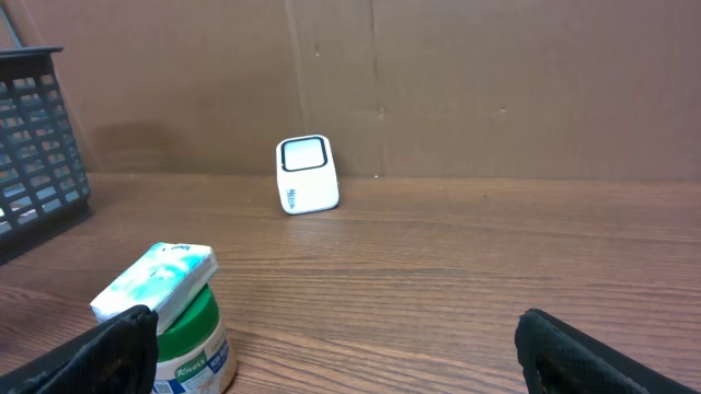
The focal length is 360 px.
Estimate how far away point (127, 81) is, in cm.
75.6
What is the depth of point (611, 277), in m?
0.351
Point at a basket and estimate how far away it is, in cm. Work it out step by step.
Location: (38, 120)
Opposite edges: (45, 47), (45, 228)
Size in the image = 228 − 47 = 181 px
Physical size ≈ 27.6 cm
Distance = focal length × physical size / size in the image = 360 × 27.6 / 181 = 54.9 cm
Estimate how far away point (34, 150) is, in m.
0.530
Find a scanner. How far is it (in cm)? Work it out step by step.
Location: (307, 188)
Opposite edges: (276, 179), (335, 169)
Size in the image = √((335 − 276)² + (179 − 169)²) = 60 px
Physical size ≈ 9.1 cm
Distance = focal length × physical size / size in the image = 360 × 9.1 / 60 = 54.6 cm
